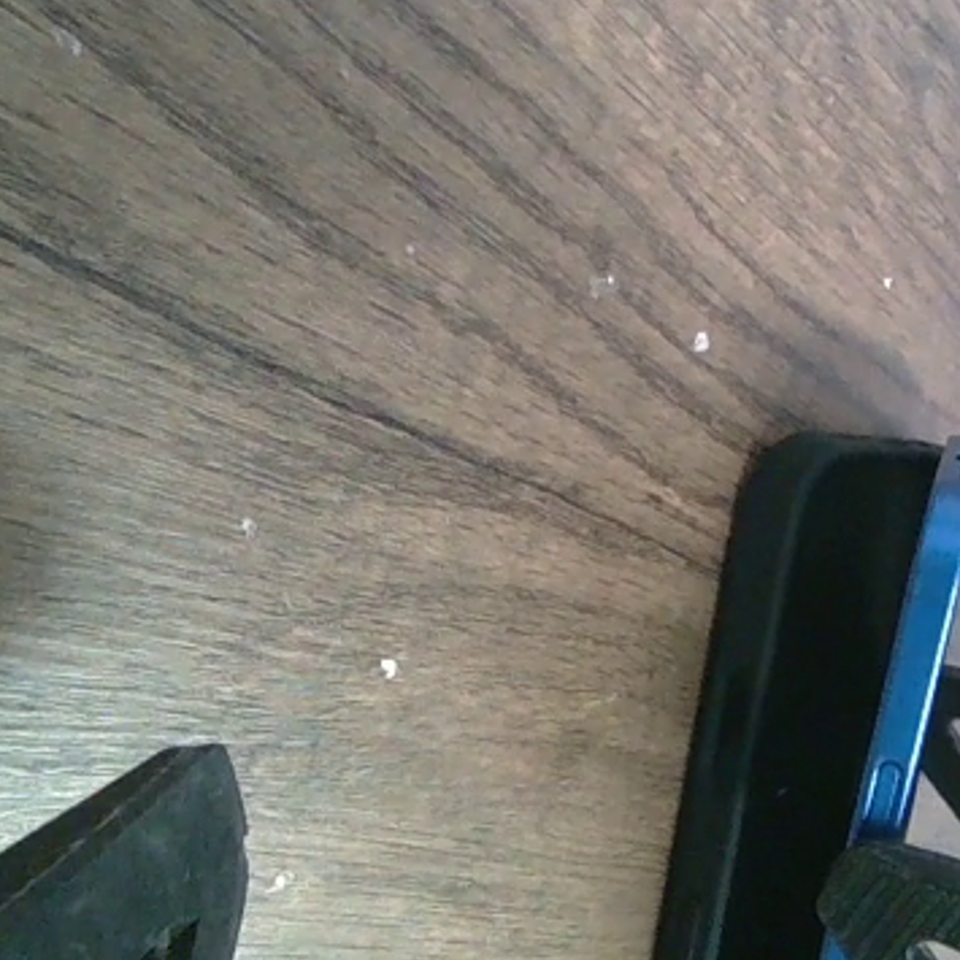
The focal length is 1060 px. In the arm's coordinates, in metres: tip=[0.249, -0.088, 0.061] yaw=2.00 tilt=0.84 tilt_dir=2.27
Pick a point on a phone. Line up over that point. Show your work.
Phone: pixel (847, 558)
Where the gripper would land: (317, 628)
Gap right in the image: about 0.101 m
Gap up in the image: about -0.017 m (measured in the arm's xy plane; from this camera angle, the point appears above the landing spot)
Image right, in the arm's axes = (cos(yaw), sin(yaw)) = (cos(2.00), sin(2.00)) = (-0.416, 0.909)
Image up, in the arm's axes = (-sin(yaw), cos(yaw)) = (-0.909, -0.416)
Move = gap right * image right + gap up * image up = 0.101 * (-0.416, 0.909) + (-0.017) * (-0.909, -0.416) = (-0.027, 0.099) m
Target = tip + move = (0.249, -0.088) + (-0.027, 0.099) = (0.222, 0.011) m
Length of the move = sqrt((-0.027)^2 + 0.099^2) = 0.103 m
Already lined up (within 0.02 m)? 0.103 >= 0.02, so no
